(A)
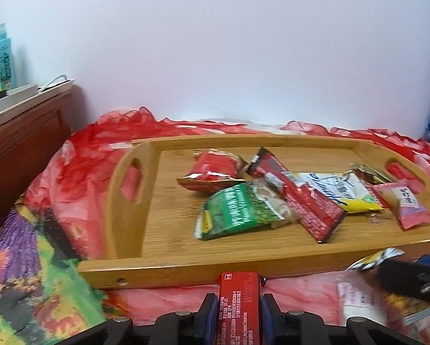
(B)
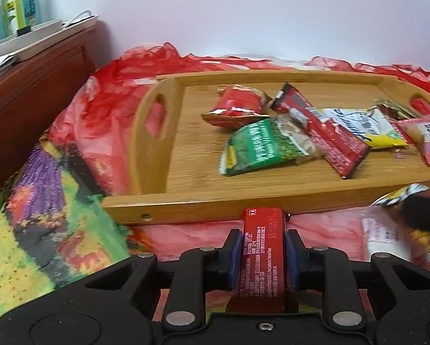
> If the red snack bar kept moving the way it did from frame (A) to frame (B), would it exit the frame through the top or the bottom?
the top
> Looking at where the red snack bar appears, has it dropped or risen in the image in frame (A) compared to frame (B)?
dropped
